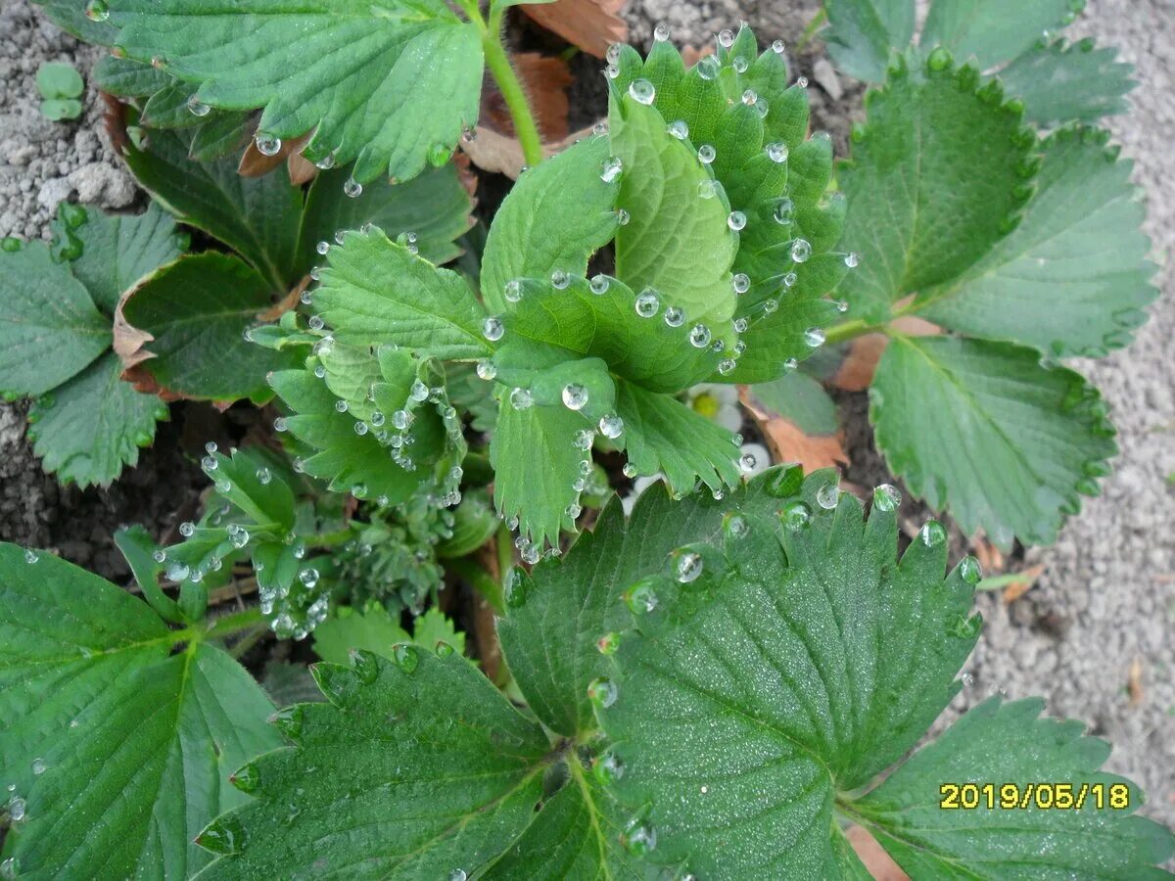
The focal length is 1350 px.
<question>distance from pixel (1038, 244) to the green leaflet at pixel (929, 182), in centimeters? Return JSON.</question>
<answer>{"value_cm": 2.8}</answer>
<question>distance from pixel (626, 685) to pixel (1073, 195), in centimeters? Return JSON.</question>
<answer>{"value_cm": 13.6}</answer>
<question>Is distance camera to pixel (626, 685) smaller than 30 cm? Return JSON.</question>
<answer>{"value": true}</answer>
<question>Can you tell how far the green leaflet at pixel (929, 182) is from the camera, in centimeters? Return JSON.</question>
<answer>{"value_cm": 23.7}</answer>
